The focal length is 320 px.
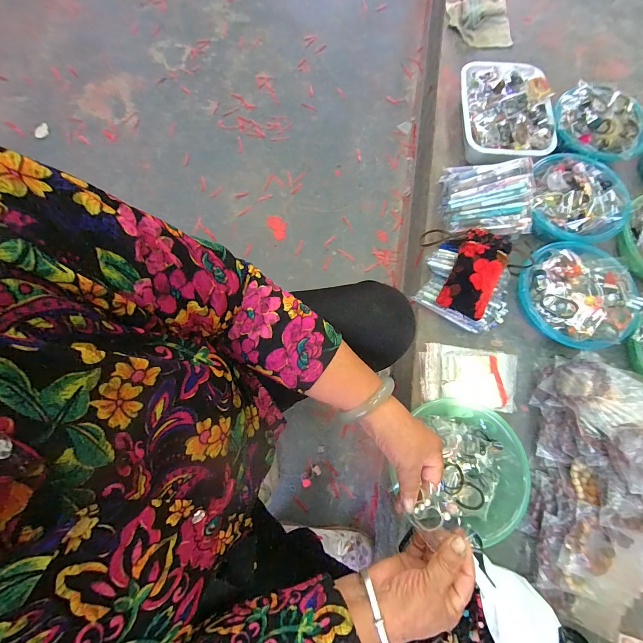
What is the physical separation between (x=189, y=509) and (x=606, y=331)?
0.761 metres

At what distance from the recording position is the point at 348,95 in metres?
1.129

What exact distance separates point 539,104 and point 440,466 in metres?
0.889

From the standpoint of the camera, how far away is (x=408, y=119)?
110.1cm

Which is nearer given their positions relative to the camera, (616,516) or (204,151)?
(616,516)

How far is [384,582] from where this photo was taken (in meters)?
0.314

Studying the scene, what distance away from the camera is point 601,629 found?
1.777 feet

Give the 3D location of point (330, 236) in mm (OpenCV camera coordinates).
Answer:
(28, -261, 975)

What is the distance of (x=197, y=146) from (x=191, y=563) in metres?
1.204

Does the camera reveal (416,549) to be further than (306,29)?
No

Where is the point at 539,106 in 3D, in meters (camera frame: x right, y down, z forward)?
(0.523, -0.516, 0.763)

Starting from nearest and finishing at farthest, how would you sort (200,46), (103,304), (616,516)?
(103,304) → (616,516) → (200,46)

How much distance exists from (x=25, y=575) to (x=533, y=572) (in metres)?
0.728

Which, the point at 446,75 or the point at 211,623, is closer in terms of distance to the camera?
the point at 211,623

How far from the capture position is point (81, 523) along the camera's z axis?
0.590ft

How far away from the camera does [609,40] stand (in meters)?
0.945

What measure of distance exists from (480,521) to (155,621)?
54.7 centimetres

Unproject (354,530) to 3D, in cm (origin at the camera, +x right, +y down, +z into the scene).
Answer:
(7.7, 48.4, 73.4)

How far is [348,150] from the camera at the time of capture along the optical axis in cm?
106.6

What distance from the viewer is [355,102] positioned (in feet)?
3.687

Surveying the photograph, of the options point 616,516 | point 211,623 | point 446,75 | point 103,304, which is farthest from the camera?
point 446,75

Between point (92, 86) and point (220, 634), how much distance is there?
5.530 ft

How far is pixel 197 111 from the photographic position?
1113mm
